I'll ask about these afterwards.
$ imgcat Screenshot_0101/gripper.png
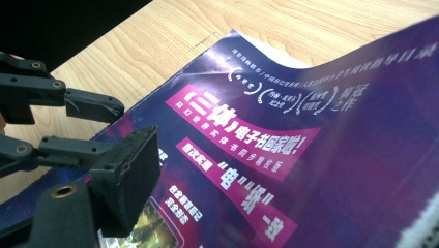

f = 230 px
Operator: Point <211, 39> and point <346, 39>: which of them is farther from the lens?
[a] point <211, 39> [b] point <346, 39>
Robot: [a]
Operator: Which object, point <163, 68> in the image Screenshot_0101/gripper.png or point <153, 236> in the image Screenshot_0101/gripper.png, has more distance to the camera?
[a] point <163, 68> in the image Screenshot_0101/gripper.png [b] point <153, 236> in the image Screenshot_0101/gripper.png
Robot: [a]
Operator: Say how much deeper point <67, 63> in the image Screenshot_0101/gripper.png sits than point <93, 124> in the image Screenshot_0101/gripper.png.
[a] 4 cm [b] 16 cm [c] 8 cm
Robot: [c]
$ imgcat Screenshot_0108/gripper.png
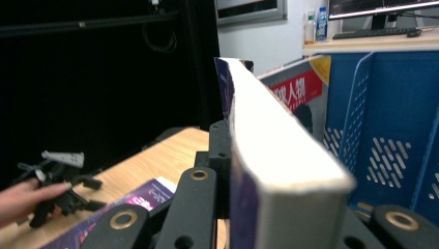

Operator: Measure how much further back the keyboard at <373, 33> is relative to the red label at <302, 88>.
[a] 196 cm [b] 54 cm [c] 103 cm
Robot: [c]
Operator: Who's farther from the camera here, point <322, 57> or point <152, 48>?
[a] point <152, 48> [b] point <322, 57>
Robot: [a]
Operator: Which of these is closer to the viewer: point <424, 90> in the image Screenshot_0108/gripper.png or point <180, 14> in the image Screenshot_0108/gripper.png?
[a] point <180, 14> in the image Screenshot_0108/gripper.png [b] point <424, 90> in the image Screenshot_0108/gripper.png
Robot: [b]
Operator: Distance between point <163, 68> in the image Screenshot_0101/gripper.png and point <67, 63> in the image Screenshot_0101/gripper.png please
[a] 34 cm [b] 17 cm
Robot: [b]
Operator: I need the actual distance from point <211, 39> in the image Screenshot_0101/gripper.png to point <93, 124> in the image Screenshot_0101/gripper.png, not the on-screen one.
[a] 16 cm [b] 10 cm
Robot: [a]
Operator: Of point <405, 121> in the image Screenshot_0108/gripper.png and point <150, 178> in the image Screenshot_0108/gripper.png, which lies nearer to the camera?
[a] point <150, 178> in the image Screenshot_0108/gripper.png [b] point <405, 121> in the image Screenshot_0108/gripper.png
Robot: [b]
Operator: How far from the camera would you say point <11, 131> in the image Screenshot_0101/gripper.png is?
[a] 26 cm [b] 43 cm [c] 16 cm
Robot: [a]
